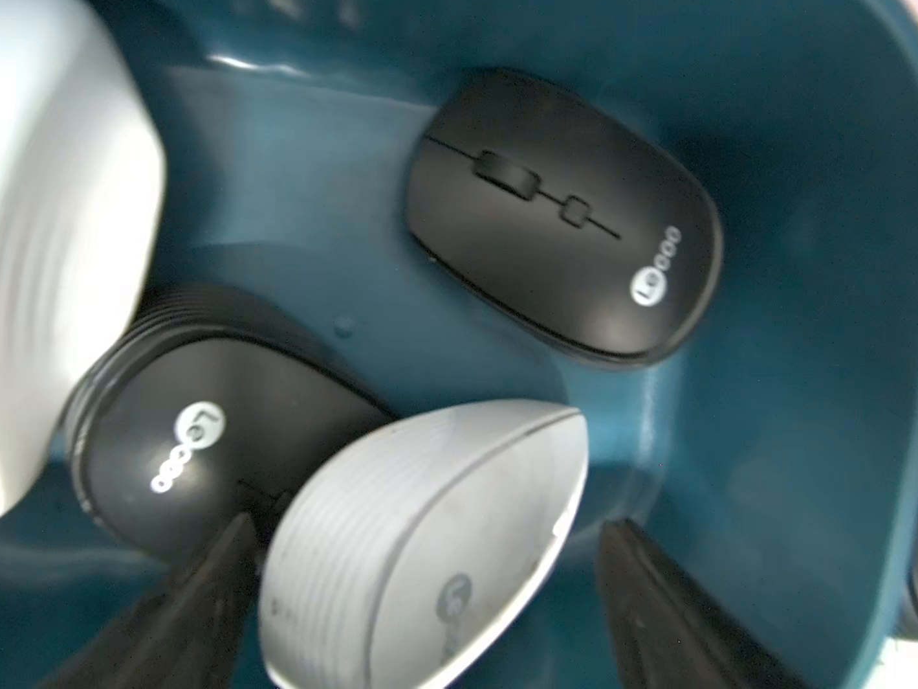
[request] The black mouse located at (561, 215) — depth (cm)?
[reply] 10.9 centimetres
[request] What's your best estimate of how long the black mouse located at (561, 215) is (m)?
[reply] 0.085 metres
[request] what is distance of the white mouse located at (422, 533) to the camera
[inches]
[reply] 3.1 inches
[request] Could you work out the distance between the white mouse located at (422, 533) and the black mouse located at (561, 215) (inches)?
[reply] 2.9 inches
